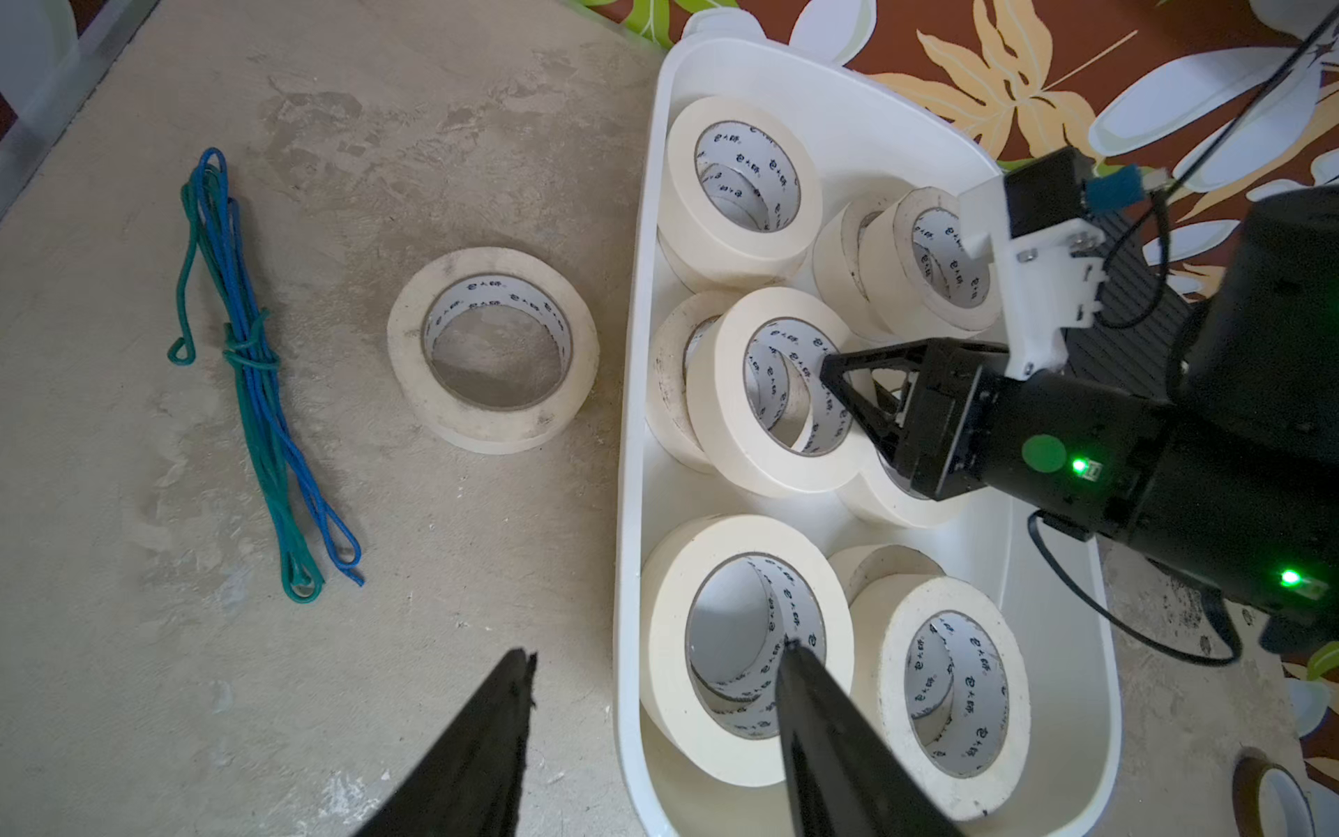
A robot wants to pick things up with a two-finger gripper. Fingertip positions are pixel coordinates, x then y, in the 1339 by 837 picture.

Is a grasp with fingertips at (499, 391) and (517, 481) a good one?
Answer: Yes

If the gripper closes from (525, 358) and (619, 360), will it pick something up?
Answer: No

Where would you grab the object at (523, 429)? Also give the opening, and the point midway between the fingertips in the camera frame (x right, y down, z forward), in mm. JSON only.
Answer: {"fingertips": [[375, 347], [454, 355]], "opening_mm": 41, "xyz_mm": [-146, -33, 276]}

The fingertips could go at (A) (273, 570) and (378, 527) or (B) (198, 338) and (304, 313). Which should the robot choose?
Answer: B

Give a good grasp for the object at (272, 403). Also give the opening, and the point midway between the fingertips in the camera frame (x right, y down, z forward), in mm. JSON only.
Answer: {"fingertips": [[218, 391], [310, 367]], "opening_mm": 40, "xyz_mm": [-212, -16, 249]}

